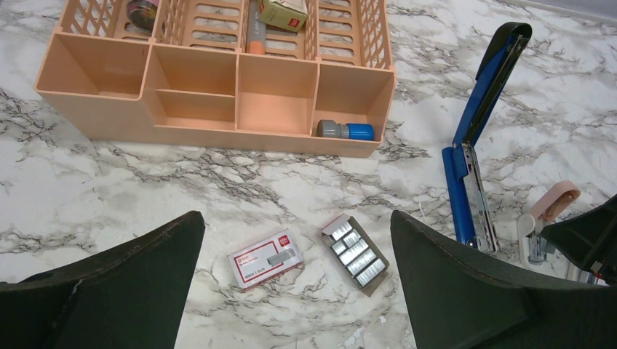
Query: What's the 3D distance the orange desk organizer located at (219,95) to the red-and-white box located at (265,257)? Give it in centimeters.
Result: Roughly 17.1cm in a straight line.
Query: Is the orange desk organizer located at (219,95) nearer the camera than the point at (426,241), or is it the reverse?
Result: I'd say the point at (426,241).
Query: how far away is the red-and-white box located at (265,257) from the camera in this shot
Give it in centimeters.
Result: It's about 31.6cm away.
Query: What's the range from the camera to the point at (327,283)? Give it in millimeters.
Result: 333mm, roughly.
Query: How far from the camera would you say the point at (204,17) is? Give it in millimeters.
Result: 418mm.
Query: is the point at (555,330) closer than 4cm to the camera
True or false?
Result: false
